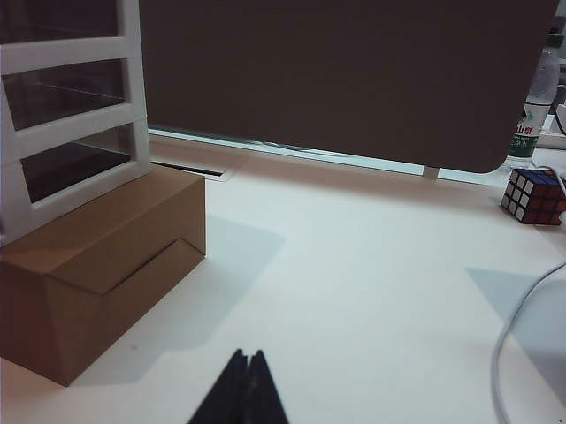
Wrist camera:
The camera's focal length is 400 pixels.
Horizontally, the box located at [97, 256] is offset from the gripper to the left.
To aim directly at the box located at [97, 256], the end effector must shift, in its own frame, down.
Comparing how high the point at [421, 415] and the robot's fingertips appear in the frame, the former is lower.
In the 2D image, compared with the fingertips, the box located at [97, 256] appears higher.
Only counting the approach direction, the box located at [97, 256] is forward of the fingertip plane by 148 mm.
